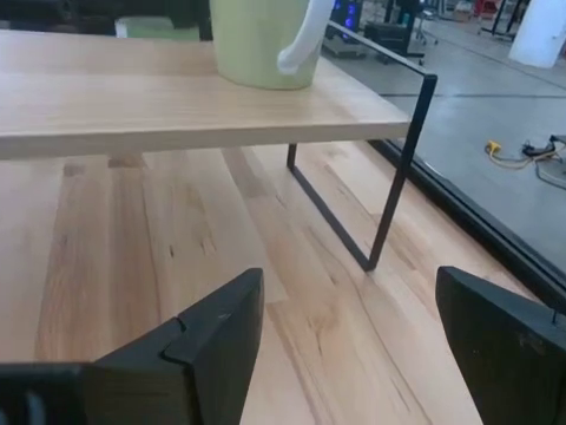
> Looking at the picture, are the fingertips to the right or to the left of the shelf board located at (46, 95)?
right
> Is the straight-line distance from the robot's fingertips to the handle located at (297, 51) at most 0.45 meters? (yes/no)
yes
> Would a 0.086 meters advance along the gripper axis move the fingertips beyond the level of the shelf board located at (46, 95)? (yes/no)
no
